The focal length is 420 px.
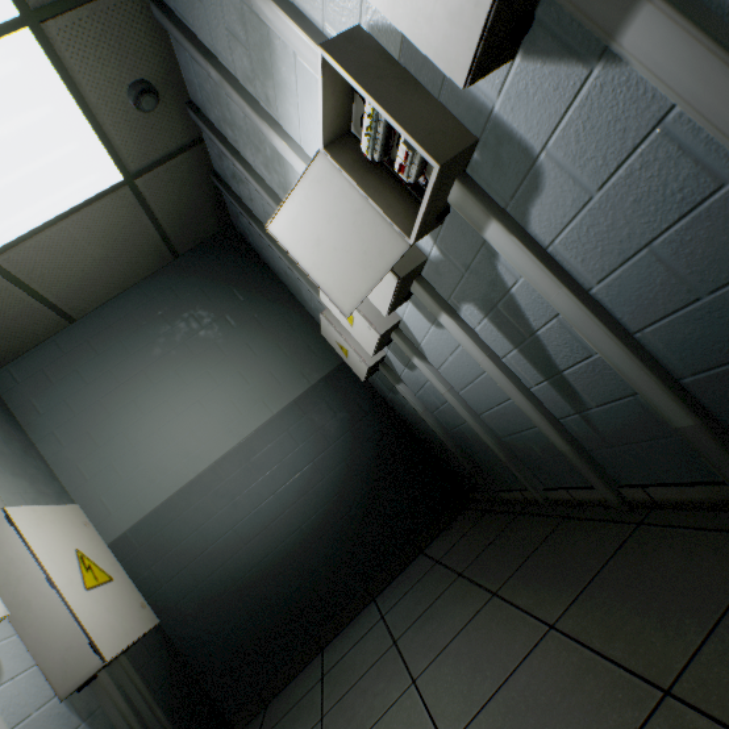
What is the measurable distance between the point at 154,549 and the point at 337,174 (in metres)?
3.00

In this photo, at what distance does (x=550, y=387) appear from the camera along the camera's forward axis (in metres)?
1.61

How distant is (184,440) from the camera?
11.1 feet

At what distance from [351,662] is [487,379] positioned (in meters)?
1.84

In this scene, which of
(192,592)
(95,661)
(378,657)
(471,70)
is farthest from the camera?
(192,592)

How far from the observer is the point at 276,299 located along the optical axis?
3.83 m

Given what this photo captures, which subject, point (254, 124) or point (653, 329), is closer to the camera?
point (653, 329)

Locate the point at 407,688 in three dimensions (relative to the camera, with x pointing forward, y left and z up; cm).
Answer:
(172, -18, -136)

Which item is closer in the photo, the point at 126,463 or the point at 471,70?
the point at 471,70

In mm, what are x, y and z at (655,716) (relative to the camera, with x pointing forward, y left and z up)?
(887, -635, -768)

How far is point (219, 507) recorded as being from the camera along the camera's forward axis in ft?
10.7

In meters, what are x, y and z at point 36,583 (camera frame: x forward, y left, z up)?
(1.97, 1.56, -1.04)

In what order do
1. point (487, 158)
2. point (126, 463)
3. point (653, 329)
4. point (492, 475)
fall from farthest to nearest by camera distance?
point (126, 463) → point (492, 475) → point (487, 158) → point (653, 329)

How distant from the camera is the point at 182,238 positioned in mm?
3691

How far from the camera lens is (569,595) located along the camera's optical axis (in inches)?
57.6

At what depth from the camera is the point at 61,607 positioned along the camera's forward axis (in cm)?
195

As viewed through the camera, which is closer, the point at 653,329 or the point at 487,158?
the point at 653,329

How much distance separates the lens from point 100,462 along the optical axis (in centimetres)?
328

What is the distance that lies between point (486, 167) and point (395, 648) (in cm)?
224

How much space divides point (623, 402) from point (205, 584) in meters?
3.06

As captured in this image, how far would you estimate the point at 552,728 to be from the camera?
1.05 metres

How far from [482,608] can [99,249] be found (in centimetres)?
344

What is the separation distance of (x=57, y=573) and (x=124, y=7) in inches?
111
